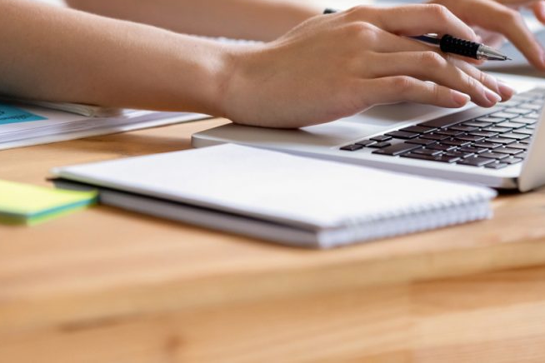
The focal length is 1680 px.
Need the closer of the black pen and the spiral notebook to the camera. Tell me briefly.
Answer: The spiral notebook is nearer.
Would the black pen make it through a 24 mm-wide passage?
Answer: Yep.
